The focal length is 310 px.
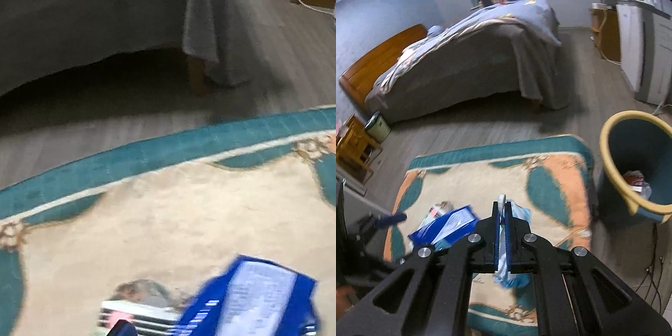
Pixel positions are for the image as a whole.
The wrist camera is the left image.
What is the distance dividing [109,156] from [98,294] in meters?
0.151

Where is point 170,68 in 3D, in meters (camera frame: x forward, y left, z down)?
(0.940, 0.008, -0.309)

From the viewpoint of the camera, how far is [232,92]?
82.4cm

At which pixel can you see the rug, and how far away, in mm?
(209, 215), 290 mm

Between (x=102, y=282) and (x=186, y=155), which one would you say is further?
(x=186, y=155)

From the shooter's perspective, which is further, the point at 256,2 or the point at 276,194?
the point at 256,2

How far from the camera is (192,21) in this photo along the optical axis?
0.621 meters

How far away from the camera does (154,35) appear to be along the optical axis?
632 mm

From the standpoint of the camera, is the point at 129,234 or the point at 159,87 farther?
the point at 159,87

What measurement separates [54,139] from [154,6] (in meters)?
0.404

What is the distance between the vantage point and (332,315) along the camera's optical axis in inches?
8.16

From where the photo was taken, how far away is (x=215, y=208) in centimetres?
29.3

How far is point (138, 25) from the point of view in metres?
0.614

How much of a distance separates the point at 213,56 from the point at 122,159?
46.6cm

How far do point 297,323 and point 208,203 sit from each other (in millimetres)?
153

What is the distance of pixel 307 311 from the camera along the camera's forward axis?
171 mm

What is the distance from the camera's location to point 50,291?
26.7cm

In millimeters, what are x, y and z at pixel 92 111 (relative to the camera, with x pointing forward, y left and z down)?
(835, 213, -159)
